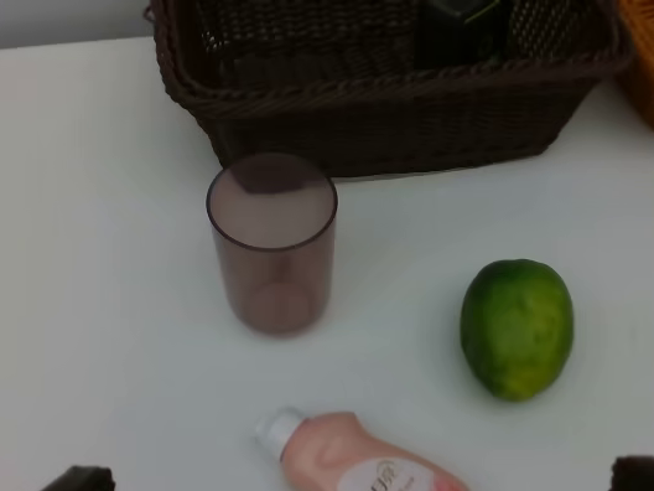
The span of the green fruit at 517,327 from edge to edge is 6.3 centimeters.
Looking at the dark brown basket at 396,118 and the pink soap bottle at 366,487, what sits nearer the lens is the pink soap bottle.
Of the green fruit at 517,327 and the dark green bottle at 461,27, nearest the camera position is the green fruit.
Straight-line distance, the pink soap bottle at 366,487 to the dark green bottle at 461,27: 30.4 centimeters.
